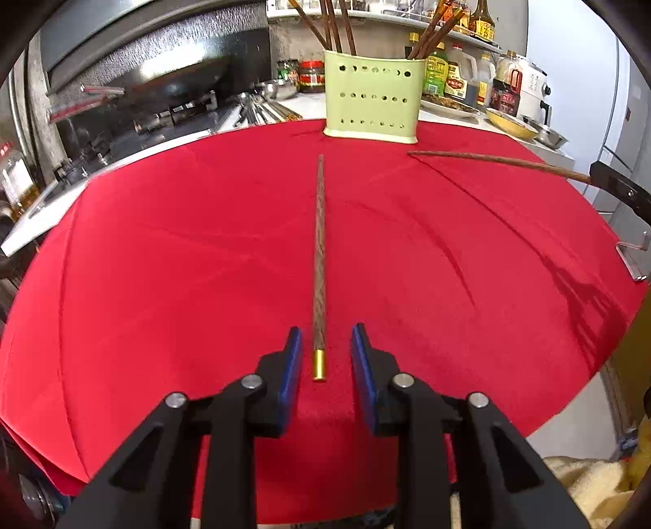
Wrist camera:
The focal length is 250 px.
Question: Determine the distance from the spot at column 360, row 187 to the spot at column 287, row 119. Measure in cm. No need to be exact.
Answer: It comes to 30 centimeters.

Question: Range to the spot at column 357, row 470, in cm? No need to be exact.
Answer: Looks like 9 centimeters.

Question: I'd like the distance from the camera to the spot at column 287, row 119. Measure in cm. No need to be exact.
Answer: The depth is 41 centimeters.

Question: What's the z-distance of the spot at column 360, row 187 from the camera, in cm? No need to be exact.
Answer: Close to 23 centimeters.

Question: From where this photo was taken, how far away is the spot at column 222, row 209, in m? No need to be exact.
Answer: Looks like 0.22 meters.

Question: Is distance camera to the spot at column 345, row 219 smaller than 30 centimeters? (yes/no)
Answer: yes

